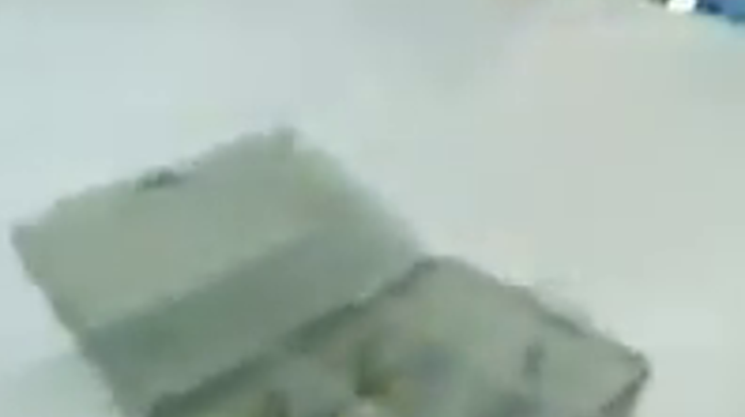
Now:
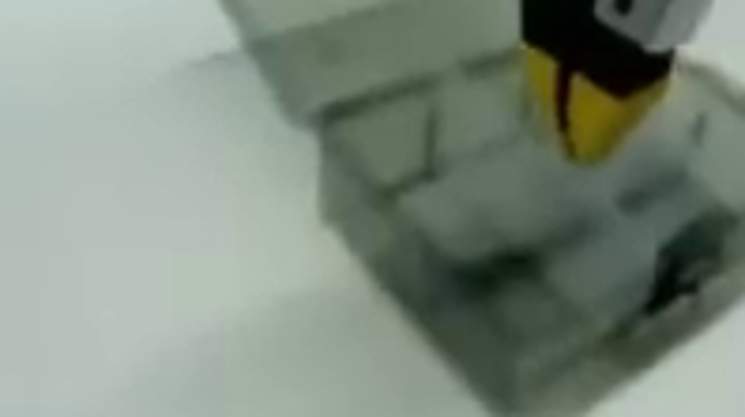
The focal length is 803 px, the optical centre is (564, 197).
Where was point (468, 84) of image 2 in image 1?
[295, 359]
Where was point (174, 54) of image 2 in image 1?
[13, 360]
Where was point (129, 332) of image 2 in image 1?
out of view
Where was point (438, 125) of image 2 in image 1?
[271, 404]
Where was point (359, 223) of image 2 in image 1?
out of view
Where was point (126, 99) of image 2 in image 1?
out of view
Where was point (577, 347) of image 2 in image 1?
out of view
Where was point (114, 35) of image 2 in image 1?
out of view
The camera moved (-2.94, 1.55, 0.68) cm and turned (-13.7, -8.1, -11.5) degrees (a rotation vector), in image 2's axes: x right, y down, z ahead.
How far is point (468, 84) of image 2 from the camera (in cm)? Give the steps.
In image 1: (295, 359)
Lens distortion: too large to triangulate
Estimated depth: about 31.1 cm
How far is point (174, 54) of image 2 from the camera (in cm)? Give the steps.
In image 1: (13, 360)
Lens distortion: too large to triangulate
Estimated depth: about 34.5 cm
